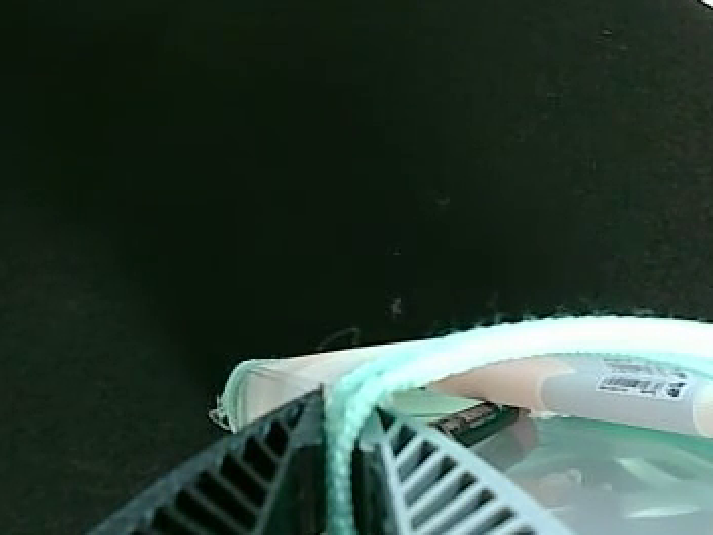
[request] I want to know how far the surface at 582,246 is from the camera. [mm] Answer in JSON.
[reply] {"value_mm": 267}
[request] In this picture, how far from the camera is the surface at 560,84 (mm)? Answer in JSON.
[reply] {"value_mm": 267}
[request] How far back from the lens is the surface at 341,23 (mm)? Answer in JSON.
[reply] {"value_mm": 257}
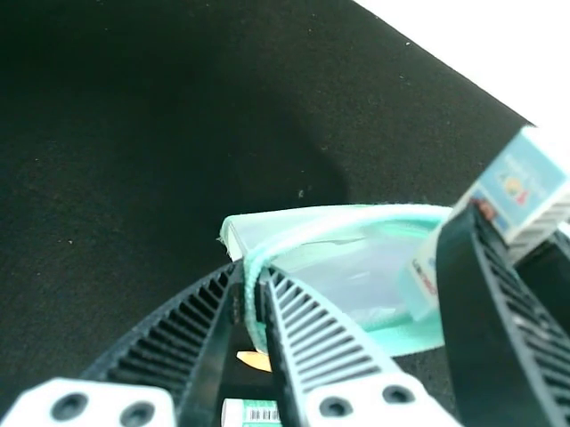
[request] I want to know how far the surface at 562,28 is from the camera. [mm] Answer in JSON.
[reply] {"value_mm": 376}
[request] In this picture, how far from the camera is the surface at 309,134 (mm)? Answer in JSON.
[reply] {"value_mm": 313}
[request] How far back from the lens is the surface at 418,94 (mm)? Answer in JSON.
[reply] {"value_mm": 338}
